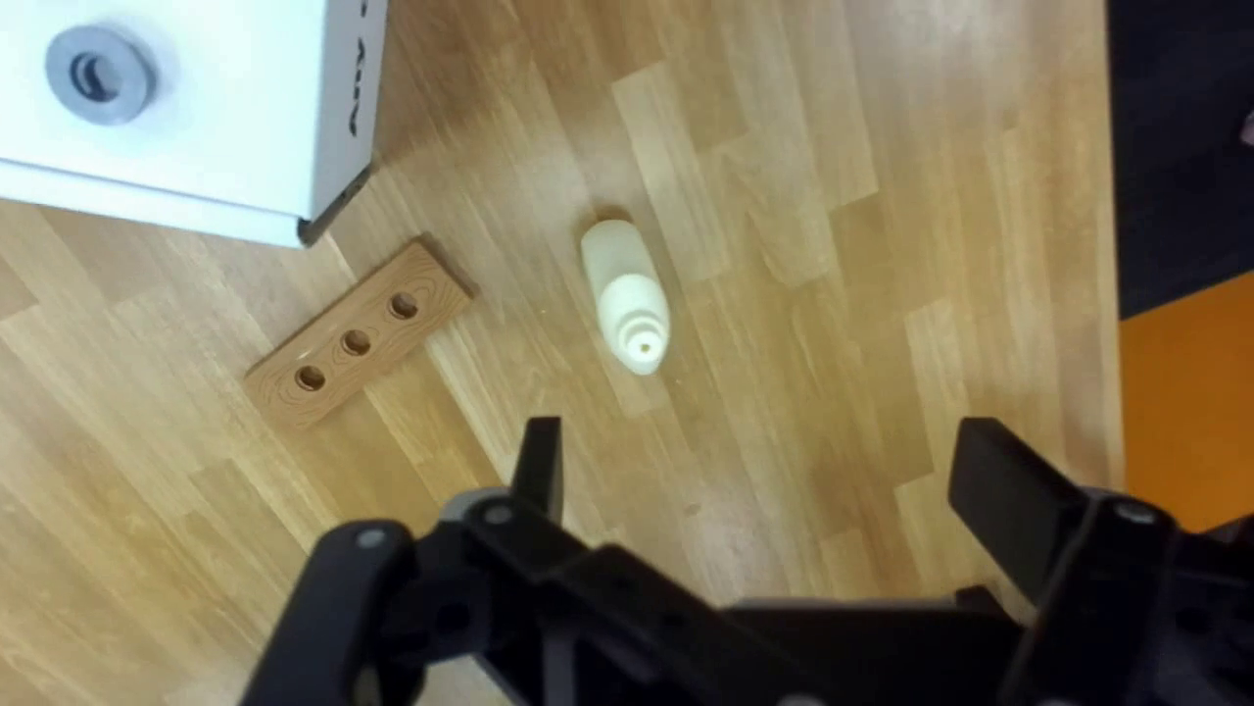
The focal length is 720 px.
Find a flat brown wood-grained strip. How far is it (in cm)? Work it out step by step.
Location: (381, 324)
Edges: (330, 307), (384, 373)
Size in the image = √((384 - 330)² + (373 - 307)²) = 85 px
Actual size ≈ 4.1 cm
Depth = focal length · actual size / size in the image = 720 · 4.1 / 85 = 34.7 cm
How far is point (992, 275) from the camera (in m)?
0.381
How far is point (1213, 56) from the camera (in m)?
1.199
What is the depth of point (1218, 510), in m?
1.128
